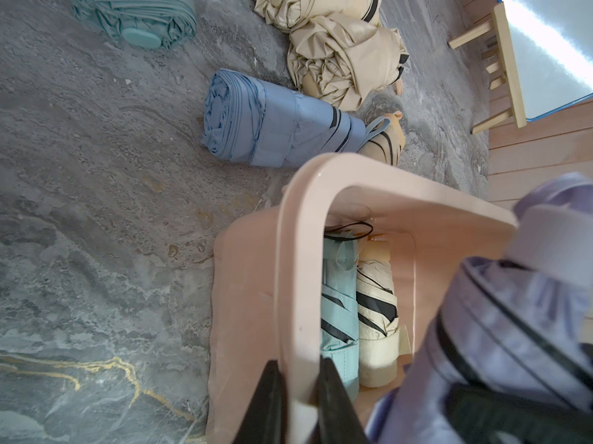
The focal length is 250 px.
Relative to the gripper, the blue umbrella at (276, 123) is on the left.
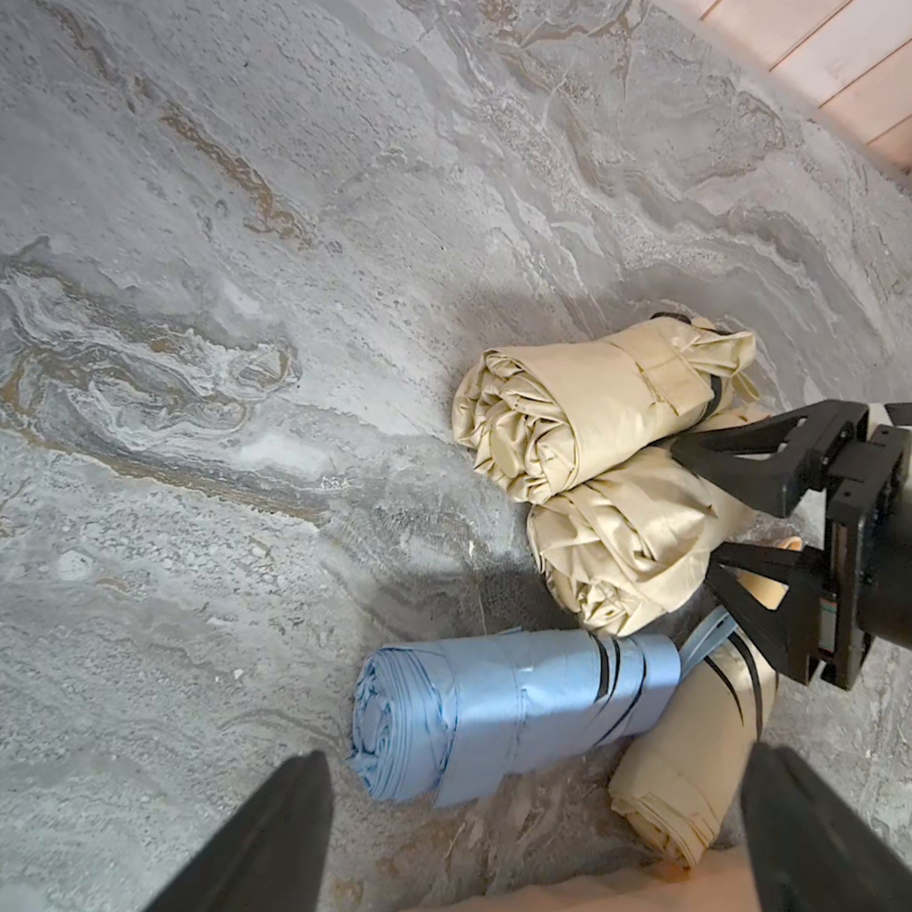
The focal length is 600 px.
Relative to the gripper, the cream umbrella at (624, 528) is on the right.
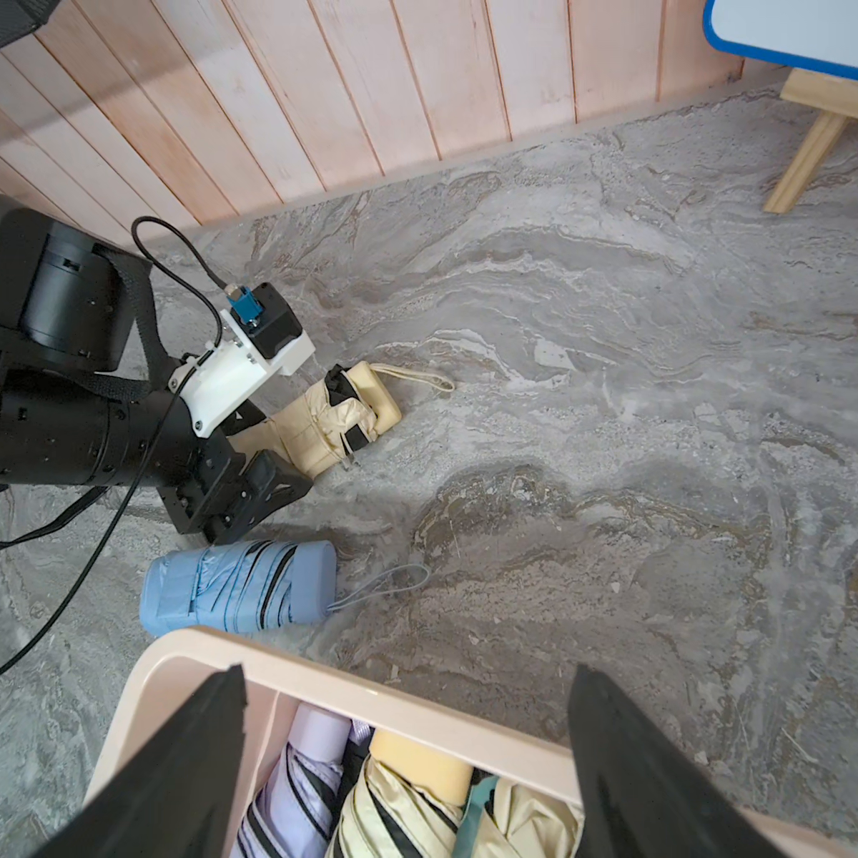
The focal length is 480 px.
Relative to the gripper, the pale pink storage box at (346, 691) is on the left.
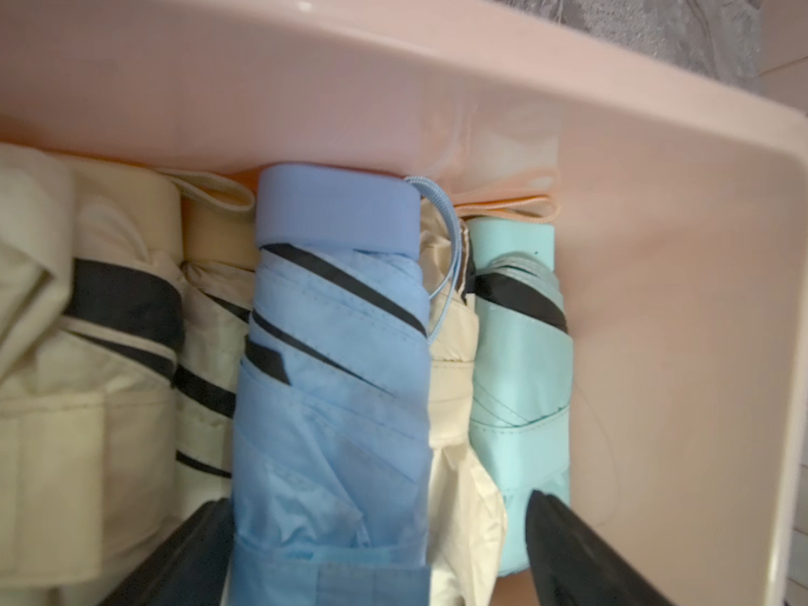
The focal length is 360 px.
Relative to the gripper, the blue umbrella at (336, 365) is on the left.
